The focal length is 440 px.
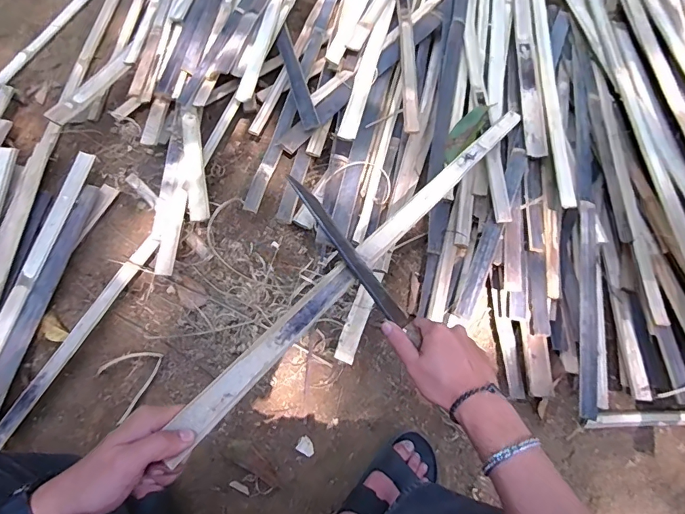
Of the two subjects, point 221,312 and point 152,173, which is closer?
point 221,312

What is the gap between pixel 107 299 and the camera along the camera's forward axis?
740 millimetres

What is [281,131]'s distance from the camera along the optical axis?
0.896 meters

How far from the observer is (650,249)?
32.25 inches

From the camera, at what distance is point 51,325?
74.7 cm

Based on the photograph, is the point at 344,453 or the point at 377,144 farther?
the point at 377,144

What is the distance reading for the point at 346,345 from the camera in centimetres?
73.4

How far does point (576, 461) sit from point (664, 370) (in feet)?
0.678

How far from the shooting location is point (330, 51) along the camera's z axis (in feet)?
3.072

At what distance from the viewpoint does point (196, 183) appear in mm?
776

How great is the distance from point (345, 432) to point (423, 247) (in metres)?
0.364

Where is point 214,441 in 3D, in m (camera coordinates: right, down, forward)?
(-0.216, 0.309, 0.726)

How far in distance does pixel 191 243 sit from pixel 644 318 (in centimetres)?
82.3

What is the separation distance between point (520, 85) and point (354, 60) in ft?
1.143

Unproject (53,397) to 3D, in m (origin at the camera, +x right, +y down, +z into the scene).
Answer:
(-0.491, 0.238, 0.715)

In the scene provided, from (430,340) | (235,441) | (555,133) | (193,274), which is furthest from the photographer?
(555,133)

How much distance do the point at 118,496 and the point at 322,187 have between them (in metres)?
0.628

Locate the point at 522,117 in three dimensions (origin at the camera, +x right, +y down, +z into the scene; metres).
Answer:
(0.358, -0.280, 0.915)

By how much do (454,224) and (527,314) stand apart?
8.05 inches

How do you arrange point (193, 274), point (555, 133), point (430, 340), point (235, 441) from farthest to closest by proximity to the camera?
point (555, 133)
point (193, 274)
point (235, 441)
point (430, 340)

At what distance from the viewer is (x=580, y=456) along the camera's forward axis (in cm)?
77.4

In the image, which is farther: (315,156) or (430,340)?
(315,156)

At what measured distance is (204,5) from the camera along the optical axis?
95.4cm
